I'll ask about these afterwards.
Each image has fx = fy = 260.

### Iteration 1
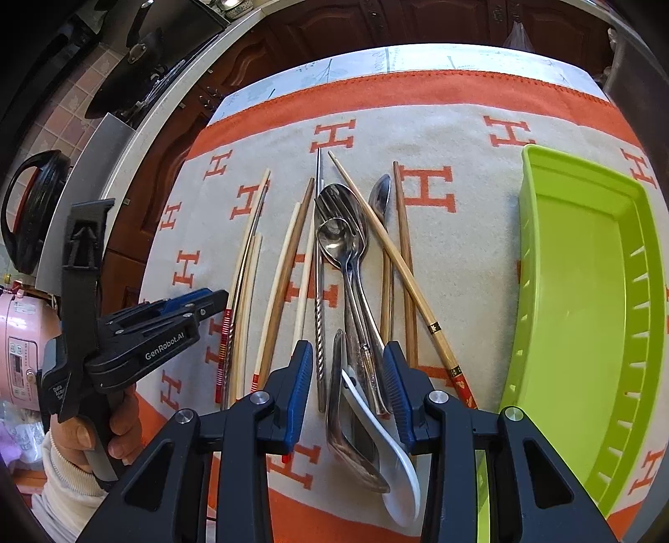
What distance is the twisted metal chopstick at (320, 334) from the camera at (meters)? 0.181 meters
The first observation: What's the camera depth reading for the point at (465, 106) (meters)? 0.186 meters

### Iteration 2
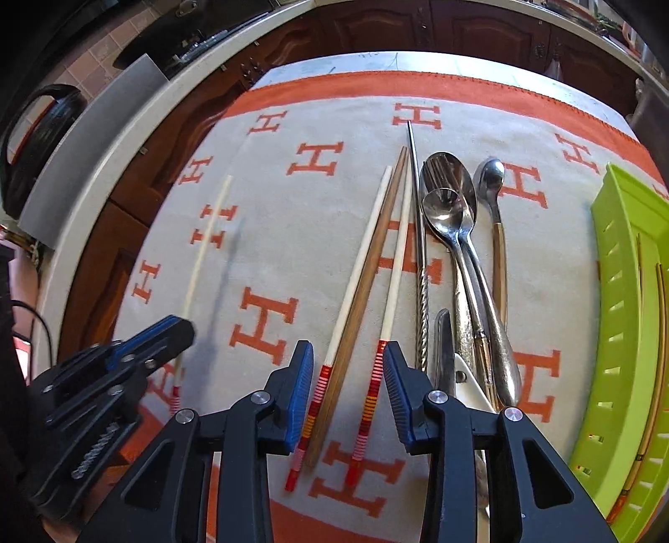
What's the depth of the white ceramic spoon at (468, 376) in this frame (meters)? 0.117 meters
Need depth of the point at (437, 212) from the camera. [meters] 0.150 meters
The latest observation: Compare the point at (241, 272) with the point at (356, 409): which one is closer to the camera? the point at (356, 409)
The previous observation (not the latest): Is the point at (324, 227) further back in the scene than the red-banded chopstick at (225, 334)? no
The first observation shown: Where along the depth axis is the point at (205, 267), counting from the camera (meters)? 0.246 meters
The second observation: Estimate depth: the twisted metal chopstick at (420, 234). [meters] 0.156 meters
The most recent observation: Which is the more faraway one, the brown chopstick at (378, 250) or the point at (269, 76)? the point at (269, 76)
